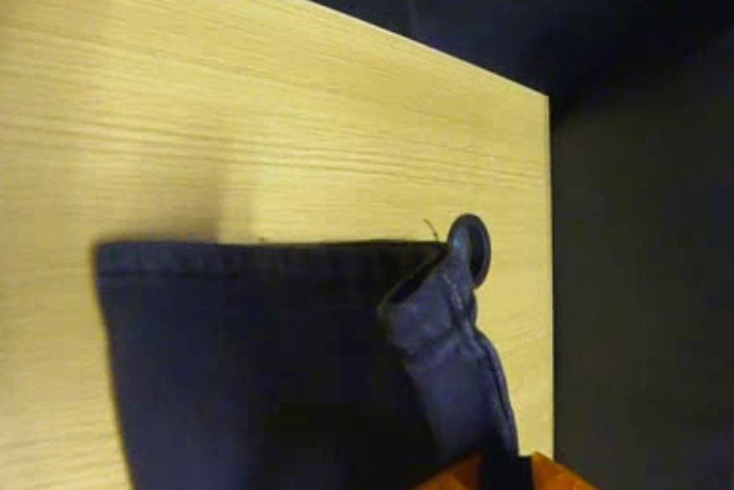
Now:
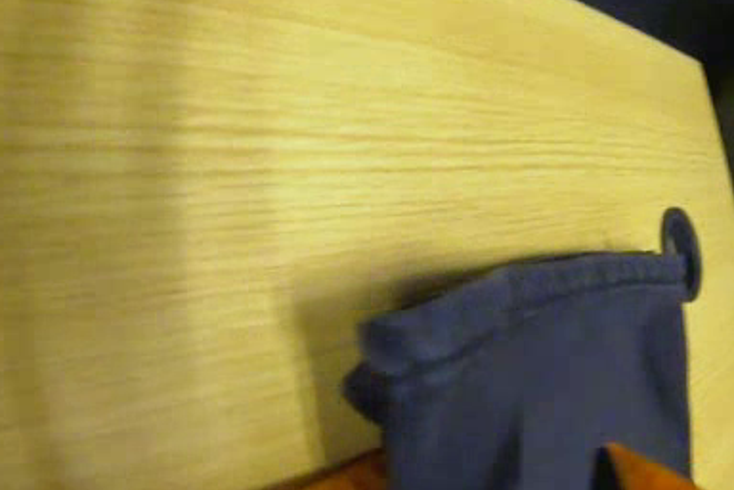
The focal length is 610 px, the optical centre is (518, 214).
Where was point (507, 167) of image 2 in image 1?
[310, 170]
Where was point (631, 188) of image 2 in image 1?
[430, 194]
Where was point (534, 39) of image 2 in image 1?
[365, 73]
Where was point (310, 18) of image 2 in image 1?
[186, 57]
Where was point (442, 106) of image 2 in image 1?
[268, 123]
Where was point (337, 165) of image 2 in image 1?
[182, 159]
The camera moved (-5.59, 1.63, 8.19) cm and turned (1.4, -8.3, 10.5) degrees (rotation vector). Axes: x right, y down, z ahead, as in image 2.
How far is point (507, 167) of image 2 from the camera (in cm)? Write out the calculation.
Same point in image 1: (310, 170)
Lens distortion: too large to triangulate
Depth ~ 20.6 cm
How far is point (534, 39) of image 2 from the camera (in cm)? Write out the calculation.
Same point in image 1: (365, 73)
Lens distortion: too large to triangulate
Depth ~ 24.2 cm
